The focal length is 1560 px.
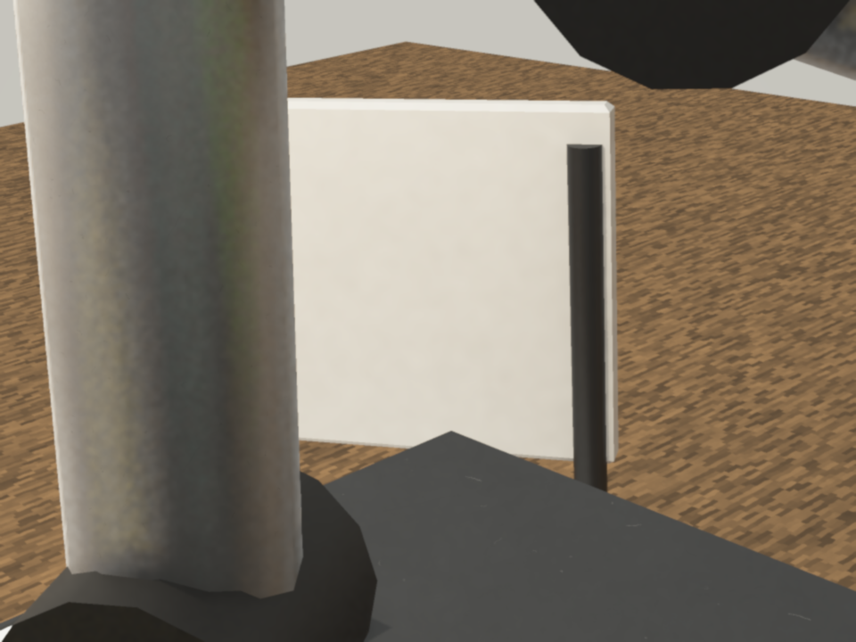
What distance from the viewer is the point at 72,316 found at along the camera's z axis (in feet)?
1.308

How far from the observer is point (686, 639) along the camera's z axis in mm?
752

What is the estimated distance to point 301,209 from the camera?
1.296m

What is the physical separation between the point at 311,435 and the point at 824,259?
234.0cm

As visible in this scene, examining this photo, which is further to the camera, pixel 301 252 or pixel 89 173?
pixel 301 252

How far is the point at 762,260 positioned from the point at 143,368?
320.3 cm

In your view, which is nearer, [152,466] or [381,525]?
[152,466]

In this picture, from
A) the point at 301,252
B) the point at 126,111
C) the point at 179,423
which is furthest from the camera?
the point at 301,252

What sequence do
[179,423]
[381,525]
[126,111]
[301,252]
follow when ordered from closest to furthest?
[126,111]
[179,423]
[381,525]
[301,252]

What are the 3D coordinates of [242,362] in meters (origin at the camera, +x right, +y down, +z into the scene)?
(-0.048, 0.011, 0.405)

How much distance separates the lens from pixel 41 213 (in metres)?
0.396

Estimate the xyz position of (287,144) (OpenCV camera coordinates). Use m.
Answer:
(-0.037, -0.046, 0.412)

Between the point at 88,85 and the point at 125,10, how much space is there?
0.069 feet

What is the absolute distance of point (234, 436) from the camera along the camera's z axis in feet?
1.347

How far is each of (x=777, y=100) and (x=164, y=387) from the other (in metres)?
4.789

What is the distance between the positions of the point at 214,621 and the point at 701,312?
2.857m

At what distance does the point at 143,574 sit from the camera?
0.418m

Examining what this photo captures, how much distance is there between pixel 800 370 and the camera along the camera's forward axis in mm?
2884

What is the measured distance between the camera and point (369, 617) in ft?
1.637

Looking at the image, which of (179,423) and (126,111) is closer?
(126,111)

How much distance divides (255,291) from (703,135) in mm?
4323

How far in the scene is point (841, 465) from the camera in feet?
8.227

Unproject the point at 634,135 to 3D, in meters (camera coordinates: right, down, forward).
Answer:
(0.614, -0.553, 4.649)
